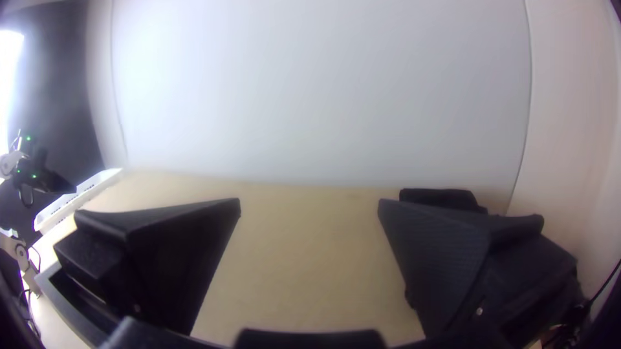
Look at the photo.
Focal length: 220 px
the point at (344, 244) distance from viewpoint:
369 millimeters
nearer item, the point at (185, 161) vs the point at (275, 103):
The point at (275, 103)
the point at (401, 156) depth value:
611 millimeters
